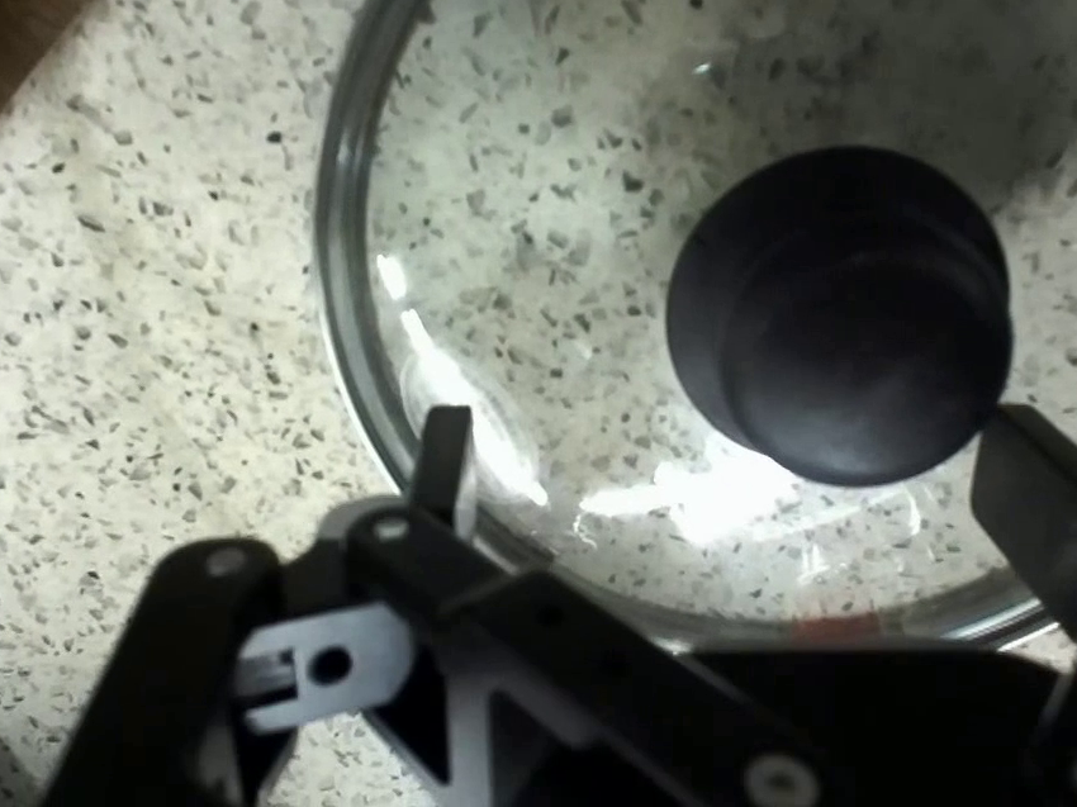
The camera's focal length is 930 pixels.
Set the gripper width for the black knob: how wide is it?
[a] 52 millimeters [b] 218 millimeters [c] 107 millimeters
[a] 52 millimeters
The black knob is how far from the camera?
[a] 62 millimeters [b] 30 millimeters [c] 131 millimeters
[c] 131 millimeters
